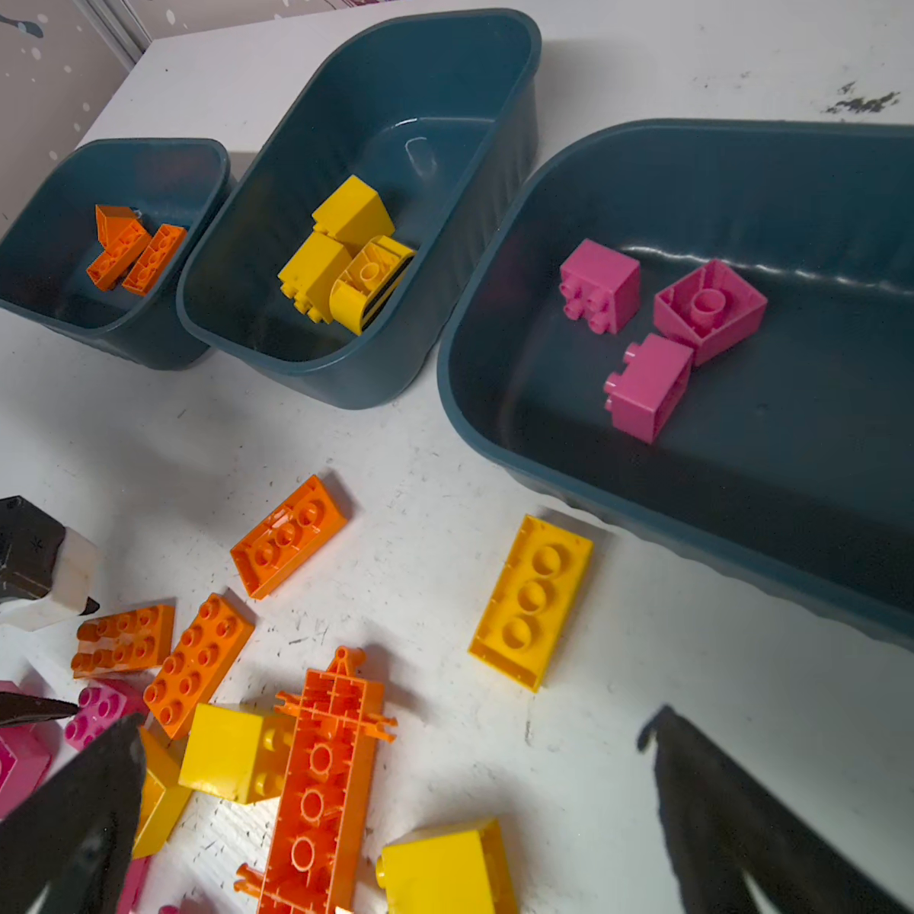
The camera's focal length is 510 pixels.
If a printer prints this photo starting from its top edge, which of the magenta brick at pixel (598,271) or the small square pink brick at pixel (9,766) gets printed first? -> The magenta brick
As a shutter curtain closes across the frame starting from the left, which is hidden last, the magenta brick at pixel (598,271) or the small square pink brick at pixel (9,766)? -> The magenta brick
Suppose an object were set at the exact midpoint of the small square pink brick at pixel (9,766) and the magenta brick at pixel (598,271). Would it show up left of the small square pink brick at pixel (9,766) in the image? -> No
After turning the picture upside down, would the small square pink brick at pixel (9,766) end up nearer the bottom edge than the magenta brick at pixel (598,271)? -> No
